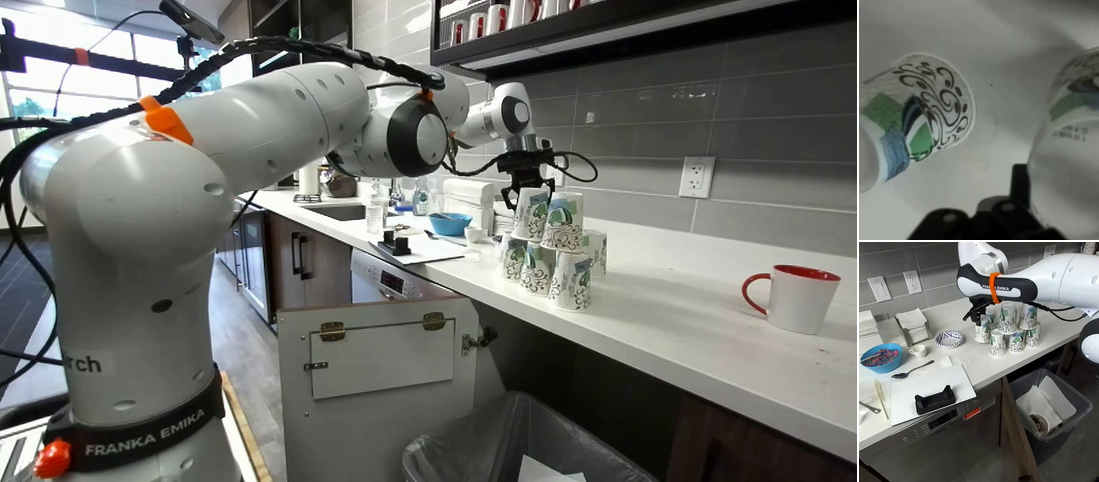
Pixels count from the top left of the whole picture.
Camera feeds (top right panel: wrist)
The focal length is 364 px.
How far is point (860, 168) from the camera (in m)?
0.230
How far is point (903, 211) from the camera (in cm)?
38.3
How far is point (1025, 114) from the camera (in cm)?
30.3
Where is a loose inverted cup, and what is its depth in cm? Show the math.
Location: (889, 123)
Opposite edges: (863, 84), (912, 162)
Apparent size = √((912 − 863)² + (162 − 84)²) = 92 px
Physical size ≈ 6.0 cm
Depth = focal length × physical size ÷ apparent size = 364 × 6.0 ÷ 92 = 23.7 cm
